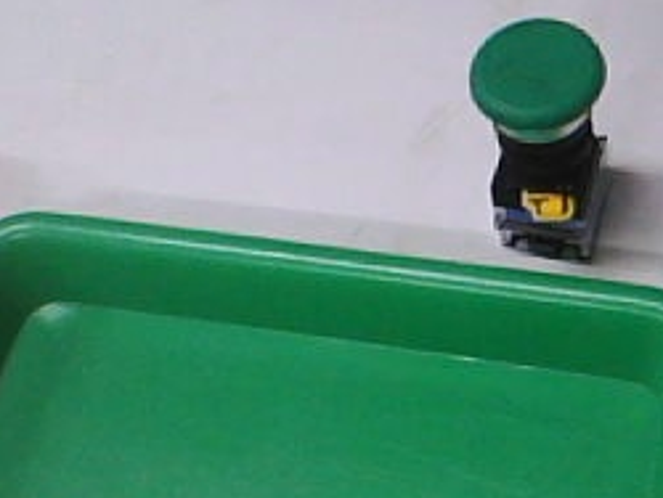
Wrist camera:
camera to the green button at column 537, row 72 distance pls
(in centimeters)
36.2
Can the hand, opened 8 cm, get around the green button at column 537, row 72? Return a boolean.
True
